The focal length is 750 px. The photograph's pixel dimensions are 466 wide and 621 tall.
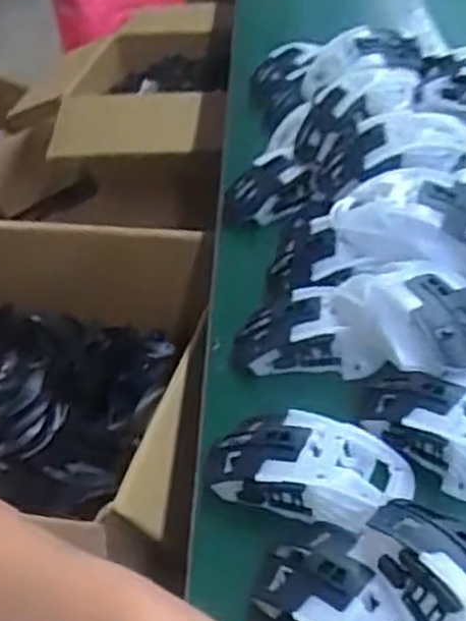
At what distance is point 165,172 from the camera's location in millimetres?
1797

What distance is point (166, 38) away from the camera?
7.001ft

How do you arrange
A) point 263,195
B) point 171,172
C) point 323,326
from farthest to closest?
point 171,172 > point 263,195 > point 323,326

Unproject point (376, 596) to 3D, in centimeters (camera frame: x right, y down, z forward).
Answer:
(6.5, 13.0, 32.5)

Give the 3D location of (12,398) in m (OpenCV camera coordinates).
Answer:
(-0.242, 0.100, 0.854)

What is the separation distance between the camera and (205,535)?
407mm

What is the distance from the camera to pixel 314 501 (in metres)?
0.388

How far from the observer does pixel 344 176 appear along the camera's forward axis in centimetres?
56.6

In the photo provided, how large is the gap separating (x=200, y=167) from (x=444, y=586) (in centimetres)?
146.8

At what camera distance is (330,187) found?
0.578 meters

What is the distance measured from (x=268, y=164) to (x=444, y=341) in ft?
0.958

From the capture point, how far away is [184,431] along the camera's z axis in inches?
26.84

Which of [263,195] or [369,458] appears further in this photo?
[263,195]

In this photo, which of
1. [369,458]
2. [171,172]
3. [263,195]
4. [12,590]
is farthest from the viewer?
[171,172]

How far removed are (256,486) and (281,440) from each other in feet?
0.093

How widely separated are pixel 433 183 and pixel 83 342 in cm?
53.5

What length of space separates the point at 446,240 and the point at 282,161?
0.214 metres

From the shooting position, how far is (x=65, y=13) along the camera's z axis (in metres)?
2.393

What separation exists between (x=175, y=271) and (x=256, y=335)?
1.248ft

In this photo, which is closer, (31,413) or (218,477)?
(218,477)

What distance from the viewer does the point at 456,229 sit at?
48.4 cm

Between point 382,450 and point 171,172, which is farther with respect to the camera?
point 171,172

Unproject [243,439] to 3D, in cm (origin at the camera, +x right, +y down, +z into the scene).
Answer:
(0.6, 7.4, 42.7)
